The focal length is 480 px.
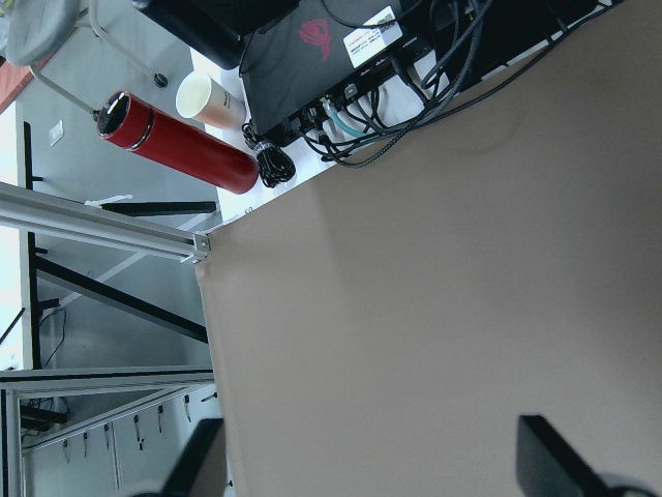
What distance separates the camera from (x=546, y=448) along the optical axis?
0.111 metres

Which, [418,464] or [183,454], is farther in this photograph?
[418,464]

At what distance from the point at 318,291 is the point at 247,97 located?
0.989ft

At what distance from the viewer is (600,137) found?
45.0 centimetres

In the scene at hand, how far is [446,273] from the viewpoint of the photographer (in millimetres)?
519

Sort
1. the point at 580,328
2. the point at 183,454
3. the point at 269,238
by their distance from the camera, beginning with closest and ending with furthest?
the point at 183,454, the point at 580,328, the point at 269,238

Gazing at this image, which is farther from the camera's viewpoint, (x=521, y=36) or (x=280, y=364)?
(x=280, y=364)

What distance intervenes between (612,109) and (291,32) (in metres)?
0.417

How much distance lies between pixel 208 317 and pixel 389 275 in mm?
302

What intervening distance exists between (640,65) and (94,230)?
0.628 meters

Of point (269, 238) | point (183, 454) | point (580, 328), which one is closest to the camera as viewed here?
point (183, 454)

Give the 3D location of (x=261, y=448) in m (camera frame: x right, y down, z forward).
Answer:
(-0.090, 0.253, 0.617)

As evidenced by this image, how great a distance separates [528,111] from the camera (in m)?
0.494

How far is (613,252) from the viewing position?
42.8 cm

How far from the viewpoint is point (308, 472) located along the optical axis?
0.572 m

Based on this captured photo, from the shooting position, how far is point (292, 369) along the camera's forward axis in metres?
0.612

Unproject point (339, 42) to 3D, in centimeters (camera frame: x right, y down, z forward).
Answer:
(1.0, -25.7, 59.5)

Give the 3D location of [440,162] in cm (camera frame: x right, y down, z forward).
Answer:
(12.3, -10.1, 54.6)

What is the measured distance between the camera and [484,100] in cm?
52.2

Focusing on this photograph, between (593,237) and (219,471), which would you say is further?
(593,237)

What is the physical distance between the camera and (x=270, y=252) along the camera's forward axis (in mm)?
675

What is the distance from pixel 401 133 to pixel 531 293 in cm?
22.7

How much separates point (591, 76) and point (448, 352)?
0.306 meters
